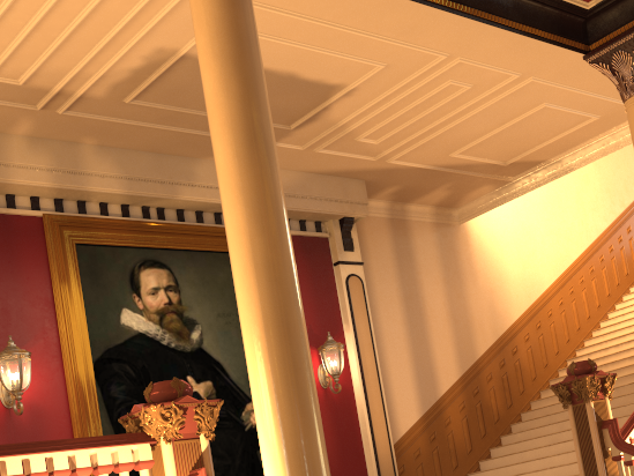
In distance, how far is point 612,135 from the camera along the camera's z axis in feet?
40.5

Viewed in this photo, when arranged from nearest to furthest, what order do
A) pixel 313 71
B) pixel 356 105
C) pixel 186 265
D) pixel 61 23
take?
pixel 61 23 < pixel 313 71 < pixel 356 105 < pixel 186 265

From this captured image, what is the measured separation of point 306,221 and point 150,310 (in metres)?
2.49

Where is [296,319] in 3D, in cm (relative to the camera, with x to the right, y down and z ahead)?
(-11, 45, 564)

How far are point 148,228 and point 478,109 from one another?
367cm

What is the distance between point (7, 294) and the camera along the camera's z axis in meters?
10.1

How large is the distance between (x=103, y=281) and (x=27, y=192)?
3.50 ft

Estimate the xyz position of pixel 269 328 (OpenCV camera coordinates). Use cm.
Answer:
(-25, 49, 557)

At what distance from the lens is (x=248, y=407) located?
11.1 metres

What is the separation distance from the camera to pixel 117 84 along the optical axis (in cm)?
952

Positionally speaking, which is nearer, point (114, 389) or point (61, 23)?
point (61, 23)

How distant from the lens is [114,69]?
9254mm

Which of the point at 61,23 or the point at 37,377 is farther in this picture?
the point at 37,377

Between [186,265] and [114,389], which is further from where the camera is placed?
[186,265]

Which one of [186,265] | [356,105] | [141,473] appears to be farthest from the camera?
[186,265]

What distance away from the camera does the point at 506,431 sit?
1368 centimetres

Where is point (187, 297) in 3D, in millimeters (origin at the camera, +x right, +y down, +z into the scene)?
(-1349, 654, 11142)

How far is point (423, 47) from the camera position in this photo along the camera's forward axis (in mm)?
9521

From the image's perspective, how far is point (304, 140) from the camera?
1125 cm

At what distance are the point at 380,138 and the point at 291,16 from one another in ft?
9.82

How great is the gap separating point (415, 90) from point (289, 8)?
2.16 meters

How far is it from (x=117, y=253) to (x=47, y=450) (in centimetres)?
497

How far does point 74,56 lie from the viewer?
8.95 m
